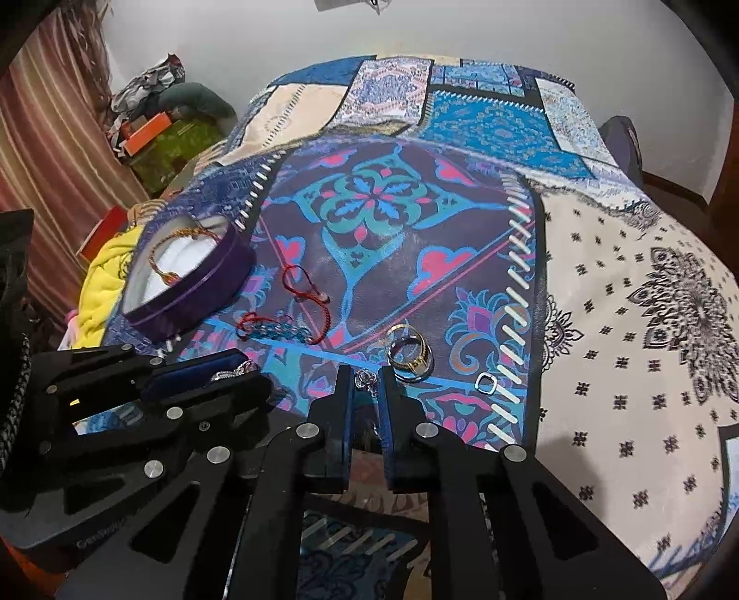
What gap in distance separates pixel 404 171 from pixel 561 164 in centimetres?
27.0

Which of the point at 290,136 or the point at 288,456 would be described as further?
the point at 290,136

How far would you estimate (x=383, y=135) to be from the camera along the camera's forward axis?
257mm

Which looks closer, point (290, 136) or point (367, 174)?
point (367, 174)

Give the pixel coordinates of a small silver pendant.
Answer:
(366, 379)

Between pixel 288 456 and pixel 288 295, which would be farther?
pixel 288 295

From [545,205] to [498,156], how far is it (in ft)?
0.600

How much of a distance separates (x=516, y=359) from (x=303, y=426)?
10.2 cm

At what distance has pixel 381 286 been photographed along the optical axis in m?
0.149

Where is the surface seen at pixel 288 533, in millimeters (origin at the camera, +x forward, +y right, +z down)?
(44, -15, 48)

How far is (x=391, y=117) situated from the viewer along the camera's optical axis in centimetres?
40.0

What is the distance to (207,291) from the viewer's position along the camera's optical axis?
156 mm

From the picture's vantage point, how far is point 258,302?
0.546 feet

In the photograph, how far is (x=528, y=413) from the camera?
0.342ft

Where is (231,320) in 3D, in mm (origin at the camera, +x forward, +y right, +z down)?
(163, -79, 9)

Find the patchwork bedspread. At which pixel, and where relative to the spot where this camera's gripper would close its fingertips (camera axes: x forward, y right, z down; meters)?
(384, 193), offset (0.041, 0.014, -0.107)

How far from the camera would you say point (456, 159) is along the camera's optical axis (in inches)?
7.62

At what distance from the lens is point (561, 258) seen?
12.6cm

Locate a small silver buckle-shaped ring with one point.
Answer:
(486, 383)

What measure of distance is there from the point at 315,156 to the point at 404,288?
0.475 feet
